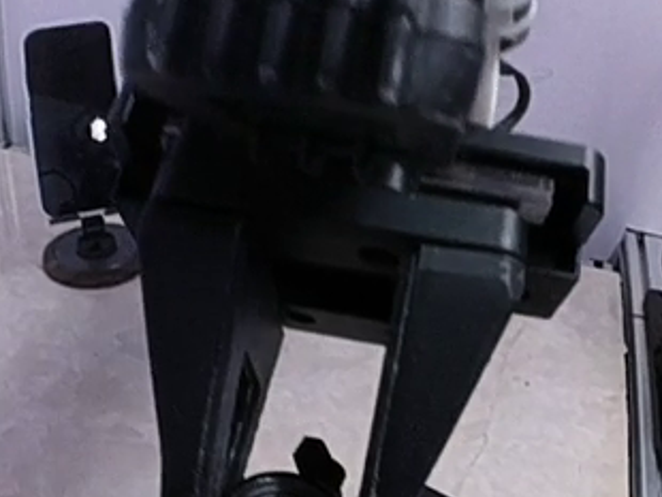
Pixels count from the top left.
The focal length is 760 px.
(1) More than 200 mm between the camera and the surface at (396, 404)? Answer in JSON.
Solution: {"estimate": false}
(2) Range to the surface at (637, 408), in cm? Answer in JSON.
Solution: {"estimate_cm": 49.6}
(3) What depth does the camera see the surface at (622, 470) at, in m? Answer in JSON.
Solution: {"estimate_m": 0.446}
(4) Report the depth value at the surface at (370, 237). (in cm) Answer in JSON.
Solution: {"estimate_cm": 13.5}
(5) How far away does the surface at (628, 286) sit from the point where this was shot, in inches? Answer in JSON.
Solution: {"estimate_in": 24.8}
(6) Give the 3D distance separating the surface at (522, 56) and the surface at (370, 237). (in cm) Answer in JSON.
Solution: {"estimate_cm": 58.1}
